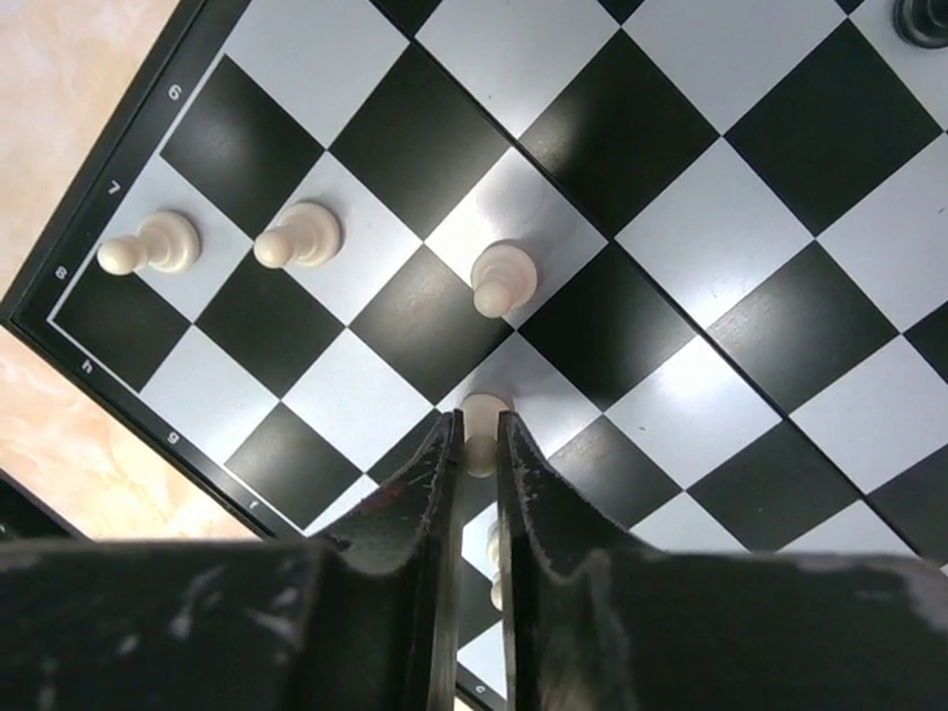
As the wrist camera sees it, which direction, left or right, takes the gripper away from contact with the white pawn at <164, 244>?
right
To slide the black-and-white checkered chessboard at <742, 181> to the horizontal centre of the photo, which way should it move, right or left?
left
